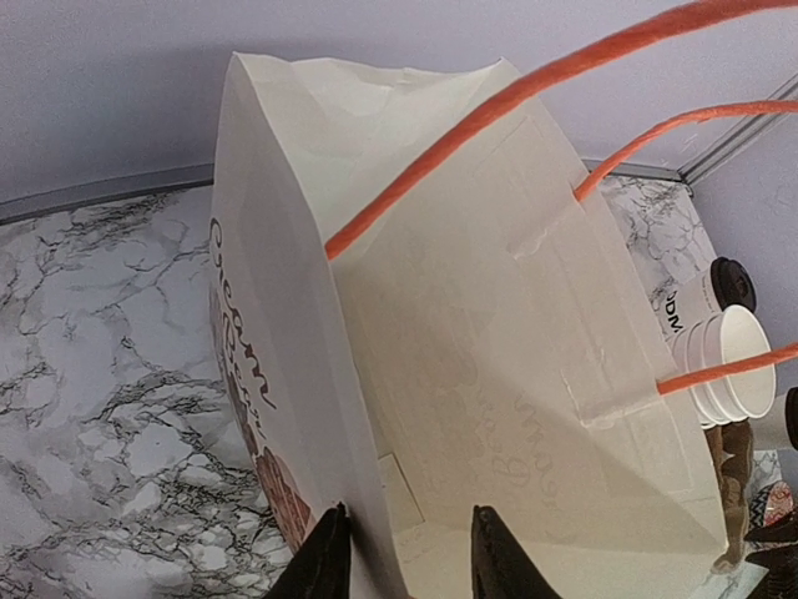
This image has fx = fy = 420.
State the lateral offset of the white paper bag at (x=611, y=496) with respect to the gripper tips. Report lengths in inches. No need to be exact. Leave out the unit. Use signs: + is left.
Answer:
-4
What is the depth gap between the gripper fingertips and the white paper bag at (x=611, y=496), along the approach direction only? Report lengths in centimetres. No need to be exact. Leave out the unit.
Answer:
6
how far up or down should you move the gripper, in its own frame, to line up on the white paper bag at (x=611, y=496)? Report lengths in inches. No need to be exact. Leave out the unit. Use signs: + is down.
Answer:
3
